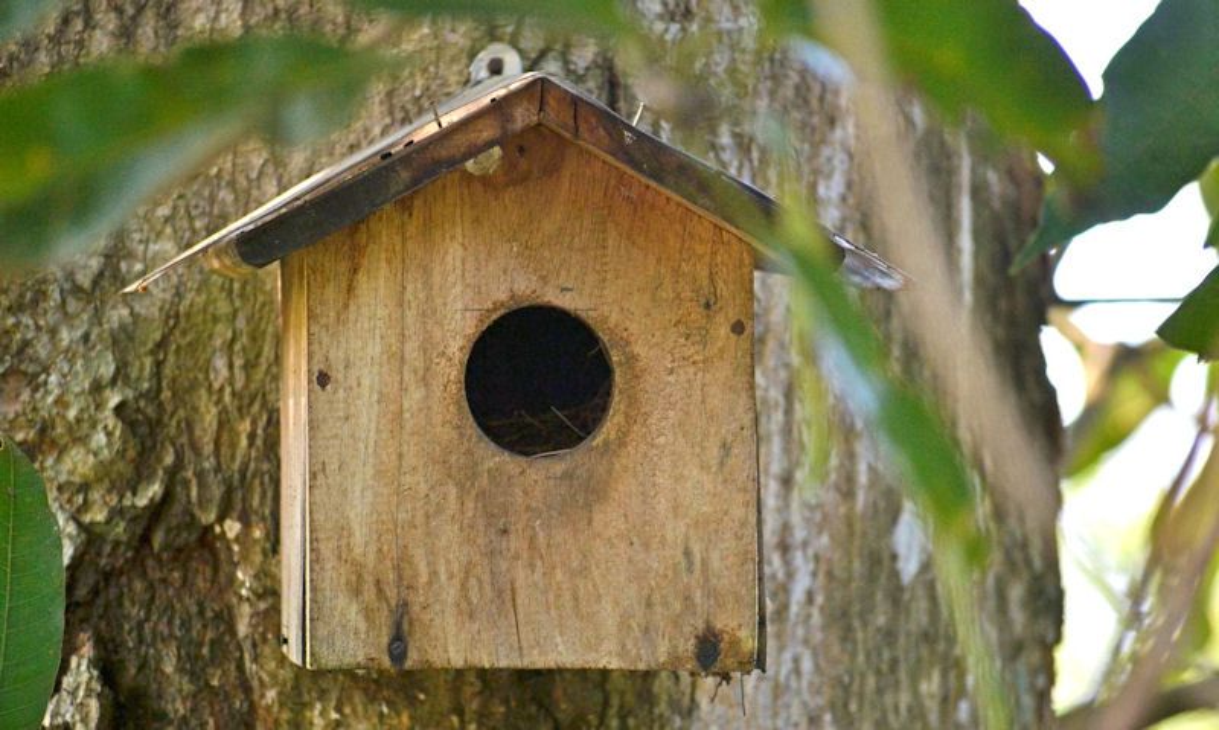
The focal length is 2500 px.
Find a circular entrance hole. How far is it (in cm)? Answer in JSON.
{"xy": [538, 381], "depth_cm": 88.8}
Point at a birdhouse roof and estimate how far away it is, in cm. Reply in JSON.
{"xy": [479, 134], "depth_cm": 77.4}
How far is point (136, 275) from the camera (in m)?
0.92
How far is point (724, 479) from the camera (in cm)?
81.7
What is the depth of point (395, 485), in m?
0.80
